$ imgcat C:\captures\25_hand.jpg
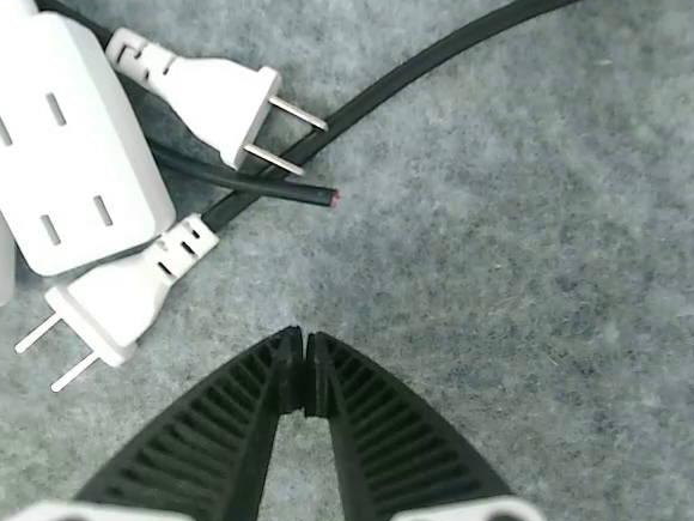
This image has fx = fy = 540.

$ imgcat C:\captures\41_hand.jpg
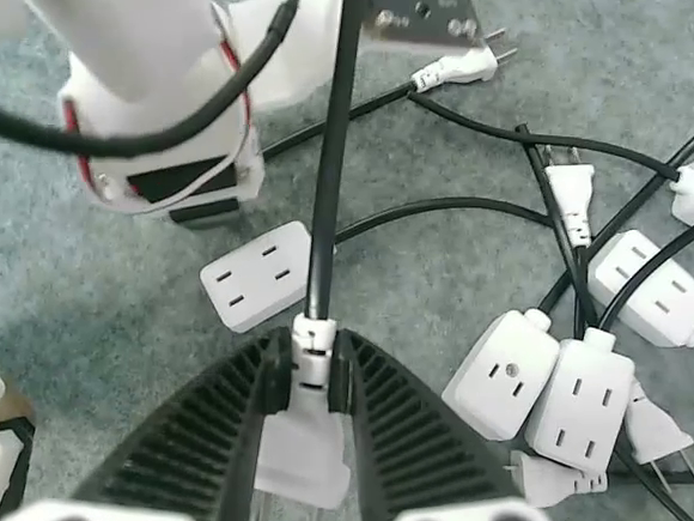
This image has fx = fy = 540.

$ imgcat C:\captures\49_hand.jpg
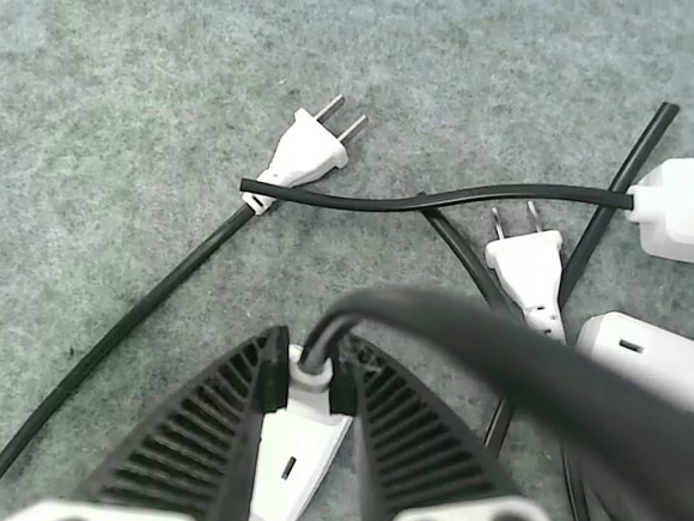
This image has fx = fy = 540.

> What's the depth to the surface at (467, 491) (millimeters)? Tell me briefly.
82 mm from the camera.
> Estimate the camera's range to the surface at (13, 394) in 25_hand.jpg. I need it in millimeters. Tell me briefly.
Maybe 137 mm.
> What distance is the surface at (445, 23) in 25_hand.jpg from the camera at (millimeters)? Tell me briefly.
Close to 138 mm.
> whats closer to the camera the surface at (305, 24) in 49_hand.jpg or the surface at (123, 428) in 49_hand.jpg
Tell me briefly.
The surface at (123, 428) in 49_hand.jpg, by the look of it.
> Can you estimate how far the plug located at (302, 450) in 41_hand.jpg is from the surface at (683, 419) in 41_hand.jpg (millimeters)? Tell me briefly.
Looks like 200 mm.
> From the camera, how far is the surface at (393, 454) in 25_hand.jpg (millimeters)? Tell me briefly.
Estimated at 91 mm.
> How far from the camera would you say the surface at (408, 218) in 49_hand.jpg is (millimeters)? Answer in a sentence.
It's 195 mm away.
